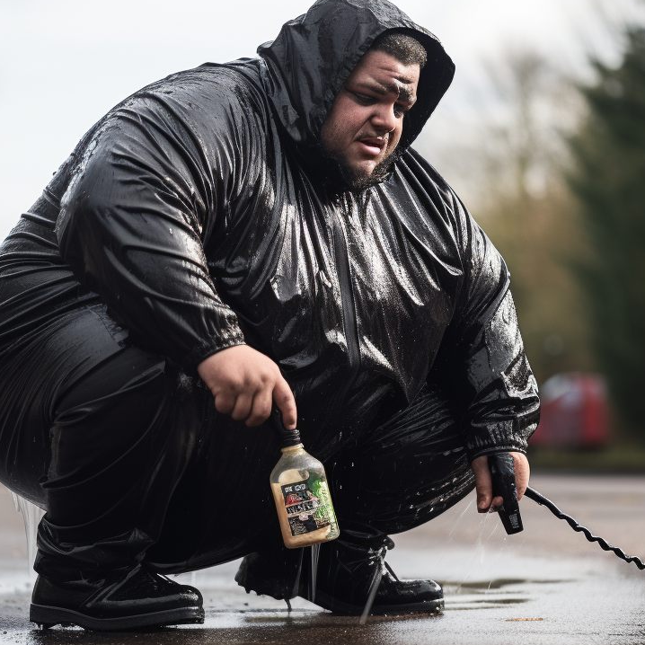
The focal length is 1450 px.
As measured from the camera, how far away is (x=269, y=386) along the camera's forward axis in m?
3.10

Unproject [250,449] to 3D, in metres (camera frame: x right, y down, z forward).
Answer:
(-0.17, 0.30, 3.40)

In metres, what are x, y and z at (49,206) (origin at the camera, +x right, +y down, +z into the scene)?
(-0.67, -0.29, 3.56)

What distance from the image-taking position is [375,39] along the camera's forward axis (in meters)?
3.51

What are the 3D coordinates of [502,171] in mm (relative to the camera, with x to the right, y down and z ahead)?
(4263, -3582, 34399)

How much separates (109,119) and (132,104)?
7cm

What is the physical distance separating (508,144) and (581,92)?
1081 cm

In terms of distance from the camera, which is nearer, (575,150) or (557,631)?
(557,631)

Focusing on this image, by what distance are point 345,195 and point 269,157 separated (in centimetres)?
23

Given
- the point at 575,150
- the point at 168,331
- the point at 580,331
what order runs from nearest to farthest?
the point at 168,331
the point at 575,150
the point at 580,331

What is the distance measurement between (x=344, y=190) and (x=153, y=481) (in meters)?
0.88

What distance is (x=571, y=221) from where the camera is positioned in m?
27.7

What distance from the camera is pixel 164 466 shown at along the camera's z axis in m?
3.29

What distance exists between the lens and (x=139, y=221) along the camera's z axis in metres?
3.14

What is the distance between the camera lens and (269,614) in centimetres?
388

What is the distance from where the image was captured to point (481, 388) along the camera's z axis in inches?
146

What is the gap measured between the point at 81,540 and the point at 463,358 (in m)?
1.11

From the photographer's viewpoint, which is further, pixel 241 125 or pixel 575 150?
pixel 575 150

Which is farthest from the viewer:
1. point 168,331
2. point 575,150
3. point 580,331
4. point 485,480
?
point 580,331

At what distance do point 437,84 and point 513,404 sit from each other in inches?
34.3

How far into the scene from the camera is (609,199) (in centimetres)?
2312

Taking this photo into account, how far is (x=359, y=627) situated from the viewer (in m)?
3.49
